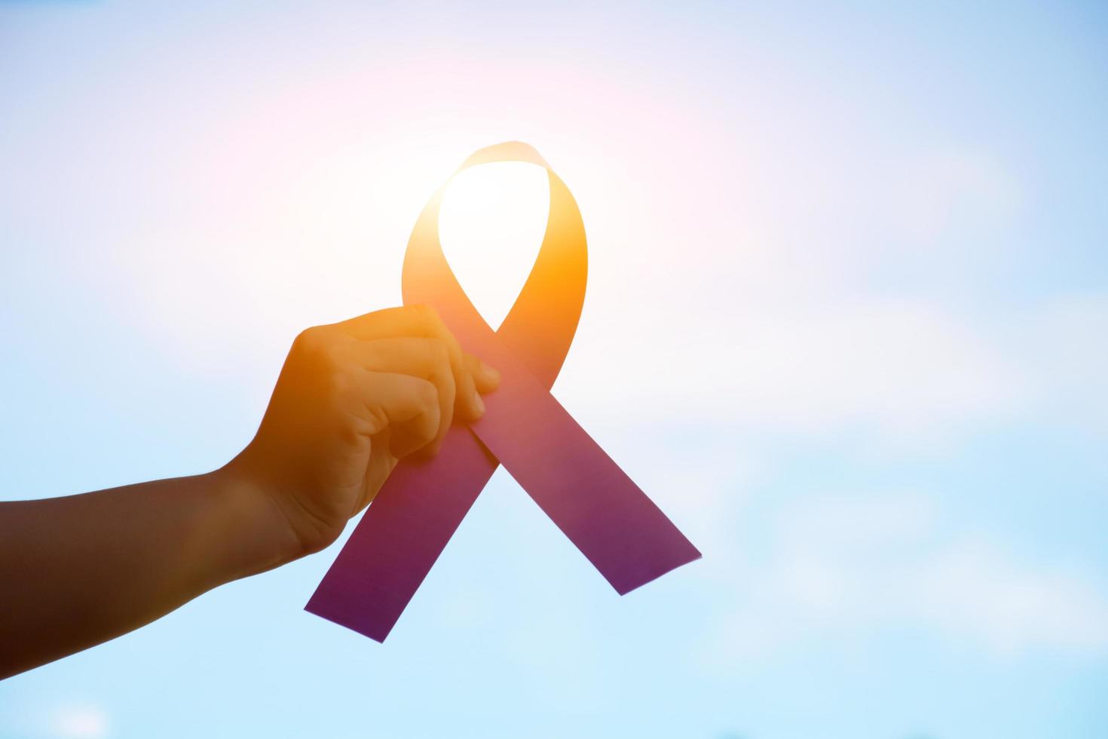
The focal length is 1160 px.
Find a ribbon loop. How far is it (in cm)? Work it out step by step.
Position in the image: (502, 434)
Edges: (382, 639), (560, 182)
Apparent size = √((560 − 382)² + (639 − 182)²) = 490 px
Real size ≈ 22.0 cm
Depth = focal length × real size / apparent size = 1160 × 22.0 / 490 = 52.1 cm
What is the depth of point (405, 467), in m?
0.518
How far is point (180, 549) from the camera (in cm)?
46.1
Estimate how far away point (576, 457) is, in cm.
52.5
